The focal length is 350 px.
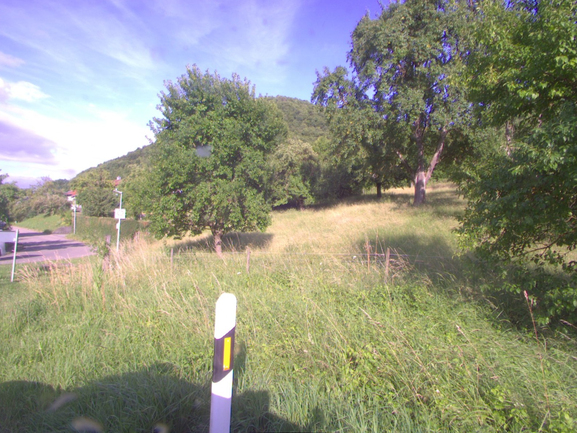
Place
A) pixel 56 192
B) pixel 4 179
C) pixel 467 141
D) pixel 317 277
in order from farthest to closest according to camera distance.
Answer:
pixel 56 192
pixel 467 141
pixel 4 179
pixel 317 277

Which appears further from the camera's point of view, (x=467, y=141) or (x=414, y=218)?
(x=467, y=141)

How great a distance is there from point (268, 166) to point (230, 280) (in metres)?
7.35

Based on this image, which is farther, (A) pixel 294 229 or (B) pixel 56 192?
(B) pixel 56 192

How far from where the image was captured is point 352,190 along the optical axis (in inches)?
1892

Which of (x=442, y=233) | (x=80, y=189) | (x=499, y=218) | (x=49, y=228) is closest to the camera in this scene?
(x=499, y=218)

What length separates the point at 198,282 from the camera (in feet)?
23.6

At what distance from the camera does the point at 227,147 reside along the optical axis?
48.4ft

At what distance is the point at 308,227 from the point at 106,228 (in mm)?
22644

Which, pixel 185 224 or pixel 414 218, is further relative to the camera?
pixel 414 218

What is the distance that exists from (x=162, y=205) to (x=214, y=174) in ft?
10.5

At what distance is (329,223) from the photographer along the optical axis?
25383 mm

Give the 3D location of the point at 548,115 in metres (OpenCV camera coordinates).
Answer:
(3.48, -1.30, 4.75)

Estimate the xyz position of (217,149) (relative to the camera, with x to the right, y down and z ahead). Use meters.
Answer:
(-2.63, -2.37, 13.20)

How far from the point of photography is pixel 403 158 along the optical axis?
2645 cm

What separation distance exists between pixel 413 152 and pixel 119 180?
67.0m

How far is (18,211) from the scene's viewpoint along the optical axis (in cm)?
2994

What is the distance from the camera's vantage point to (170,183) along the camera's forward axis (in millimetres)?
14186

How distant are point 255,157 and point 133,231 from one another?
2178 centimetres

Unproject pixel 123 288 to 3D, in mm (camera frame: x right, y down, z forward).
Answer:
(-3498, 1473, 7472)

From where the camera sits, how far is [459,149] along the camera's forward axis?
28428 mm

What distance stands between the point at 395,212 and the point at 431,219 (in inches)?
233

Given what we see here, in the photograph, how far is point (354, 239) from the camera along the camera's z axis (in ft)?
56.8
